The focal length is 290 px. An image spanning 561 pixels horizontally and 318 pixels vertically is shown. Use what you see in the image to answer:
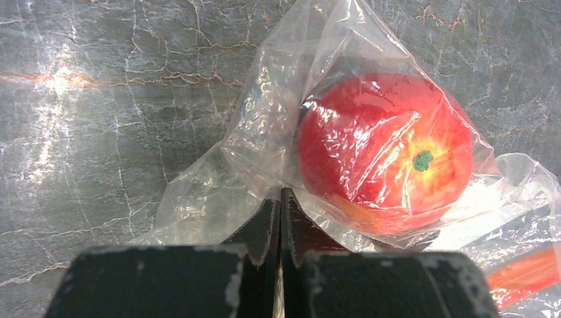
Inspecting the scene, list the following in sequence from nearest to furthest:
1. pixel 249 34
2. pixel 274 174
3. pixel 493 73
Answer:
pixel 249 34 → pixel 274 174 → pixel 493 73

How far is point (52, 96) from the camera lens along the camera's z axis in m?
0.111

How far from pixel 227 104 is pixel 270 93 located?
0.023 metres

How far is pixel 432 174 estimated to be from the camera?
0.423 feet

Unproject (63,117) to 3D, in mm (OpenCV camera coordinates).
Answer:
(-90, -17, 115)

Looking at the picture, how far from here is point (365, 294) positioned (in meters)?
0.031

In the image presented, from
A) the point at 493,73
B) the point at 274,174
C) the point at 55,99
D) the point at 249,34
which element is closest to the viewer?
the point at 55,99

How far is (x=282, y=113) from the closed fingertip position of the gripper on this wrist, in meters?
0.043

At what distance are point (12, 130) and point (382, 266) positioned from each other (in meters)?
0.141

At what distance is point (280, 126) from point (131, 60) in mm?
75

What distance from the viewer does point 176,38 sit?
4.92 inches

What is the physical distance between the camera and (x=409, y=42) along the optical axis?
0.183m

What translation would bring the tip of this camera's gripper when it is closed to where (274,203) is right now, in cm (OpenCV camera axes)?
(-0.2, 0.0, -2.5)

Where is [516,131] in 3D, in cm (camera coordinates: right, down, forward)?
(22.4, -2.8, 27.4)

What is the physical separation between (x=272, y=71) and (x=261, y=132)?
0.032 meters

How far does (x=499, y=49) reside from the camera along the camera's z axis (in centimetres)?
22.7

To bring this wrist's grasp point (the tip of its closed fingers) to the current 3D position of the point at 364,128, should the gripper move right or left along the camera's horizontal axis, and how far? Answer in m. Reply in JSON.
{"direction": "right", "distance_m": 0.035}

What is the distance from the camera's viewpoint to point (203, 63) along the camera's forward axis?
0.435 feet

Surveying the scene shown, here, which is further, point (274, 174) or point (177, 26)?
point (274, 174)

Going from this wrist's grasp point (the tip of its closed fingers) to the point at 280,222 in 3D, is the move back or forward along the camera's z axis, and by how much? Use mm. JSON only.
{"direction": "back", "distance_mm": 47}

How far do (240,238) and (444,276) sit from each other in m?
0.063

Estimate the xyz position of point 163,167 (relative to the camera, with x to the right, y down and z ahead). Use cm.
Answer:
(-5.9, 0.4, 13.8)

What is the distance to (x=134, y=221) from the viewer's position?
5.47 inches

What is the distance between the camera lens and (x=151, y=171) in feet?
0.446

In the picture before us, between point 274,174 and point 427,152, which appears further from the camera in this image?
point 274,174

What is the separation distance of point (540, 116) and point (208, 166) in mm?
332
